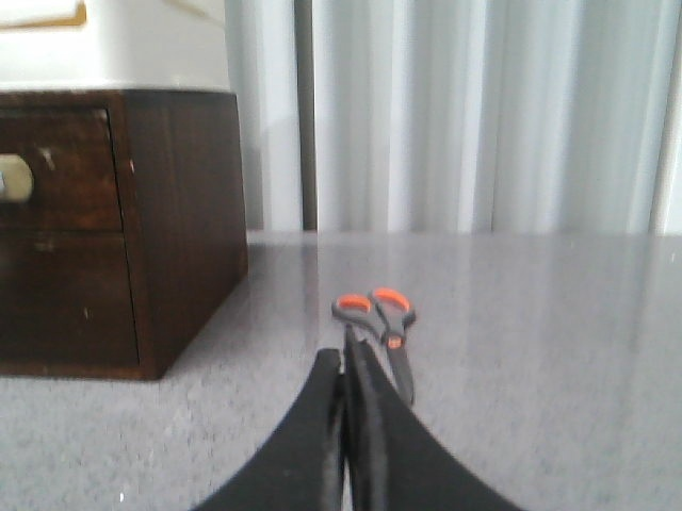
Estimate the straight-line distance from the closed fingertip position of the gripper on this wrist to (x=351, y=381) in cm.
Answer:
2.3

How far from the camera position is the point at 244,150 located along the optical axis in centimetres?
81.1

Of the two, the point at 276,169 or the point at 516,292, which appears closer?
the point at 516,292

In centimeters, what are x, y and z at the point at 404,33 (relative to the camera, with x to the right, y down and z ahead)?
(9.1, -28.6, 71.9)

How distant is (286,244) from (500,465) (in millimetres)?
505

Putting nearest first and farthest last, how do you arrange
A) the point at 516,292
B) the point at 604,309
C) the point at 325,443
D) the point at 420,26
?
the point at 325,443 → the point at 604,309 → the point at 516,292 → the point at 420,26

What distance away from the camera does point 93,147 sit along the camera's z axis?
0.351 metres

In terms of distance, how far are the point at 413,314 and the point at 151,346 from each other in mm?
239

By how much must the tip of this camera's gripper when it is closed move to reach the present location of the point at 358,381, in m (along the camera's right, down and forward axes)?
(0.001, -0.007, -0.022)

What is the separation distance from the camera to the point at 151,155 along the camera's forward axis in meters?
0.379

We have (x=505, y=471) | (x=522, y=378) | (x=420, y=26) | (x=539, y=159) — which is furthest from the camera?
(x=539, y=159)

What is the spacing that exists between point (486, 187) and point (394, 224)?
0.486 ft

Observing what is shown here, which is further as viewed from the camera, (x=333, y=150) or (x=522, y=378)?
(x=333, y=150)

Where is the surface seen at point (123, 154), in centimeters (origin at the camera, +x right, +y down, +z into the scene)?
(-14.2, -5.9, 35.1)

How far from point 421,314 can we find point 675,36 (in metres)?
0.551

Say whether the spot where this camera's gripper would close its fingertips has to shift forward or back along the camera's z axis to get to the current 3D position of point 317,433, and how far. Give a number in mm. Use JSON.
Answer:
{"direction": "back", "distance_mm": 38}

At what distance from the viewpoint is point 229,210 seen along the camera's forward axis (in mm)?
562

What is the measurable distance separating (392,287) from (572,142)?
39.1 centimetres

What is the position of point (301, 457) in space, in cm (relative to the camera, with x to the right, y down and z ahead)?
(-0.5, 2.9, 7.2)

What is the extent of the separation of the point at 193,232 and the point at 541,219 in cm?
56.3

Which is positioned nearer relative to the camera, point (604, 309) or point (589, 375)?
point (589, 375)

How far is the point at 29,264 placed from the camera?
0.383 metres

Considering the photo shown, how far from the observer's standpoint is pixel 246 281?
0.613m

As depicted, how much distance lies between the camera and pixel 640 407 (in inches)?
14.33

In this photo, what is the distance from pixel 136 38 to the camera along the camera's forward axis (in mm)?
357

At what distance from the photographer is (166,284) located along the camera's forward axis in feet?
1.338

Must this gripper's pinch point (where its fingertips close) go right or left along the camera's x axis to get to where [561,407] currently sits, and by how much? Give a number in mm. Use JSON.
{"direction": "right", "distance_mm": 151}
